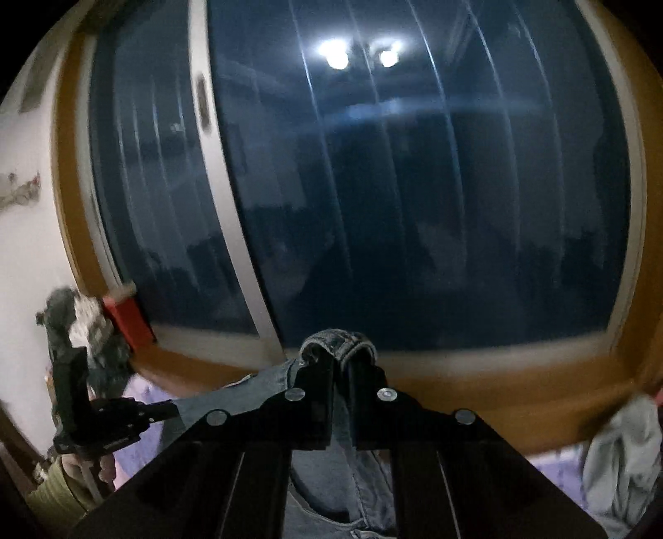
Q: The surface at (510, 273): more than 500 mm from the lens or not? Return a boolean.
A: False
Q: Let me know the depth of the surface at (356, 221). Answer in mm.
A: 309 mm.
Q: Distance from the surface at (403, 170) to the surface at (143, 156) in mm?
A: 504 mm.
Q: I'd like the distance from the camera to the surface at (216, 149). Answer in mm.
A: 313 mm.
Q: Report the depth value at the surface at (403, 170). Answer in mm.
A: 265 mm.
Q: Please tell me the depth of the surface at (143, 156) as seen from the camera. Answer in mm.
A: 372 mm.
